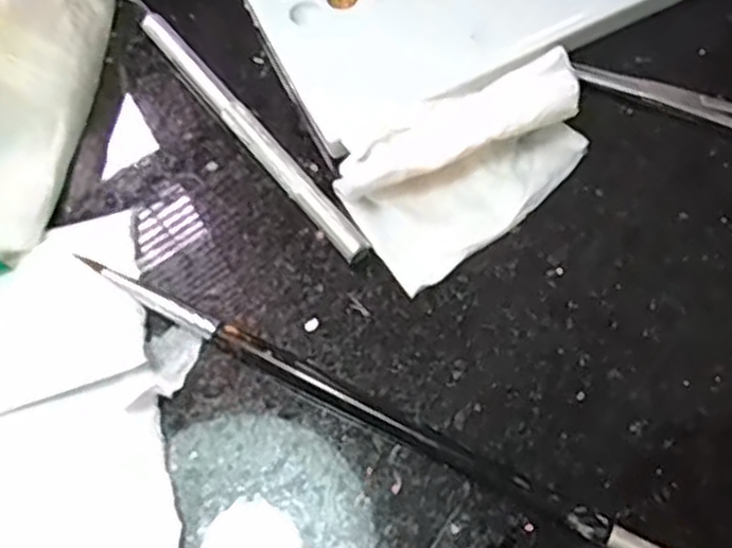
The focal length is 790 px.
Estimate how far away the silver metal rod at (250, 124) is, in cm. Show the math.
Endpoints: (143, 15), (363, 257)
Actual size ≈ 10.2 cm
Apparent size = √((363 − 143)² + (257 − 15)²) = 327 px
Distance from the camera = focal length × actual size / apparent size = 790 × 10.2 / 327 = 24.6 cm
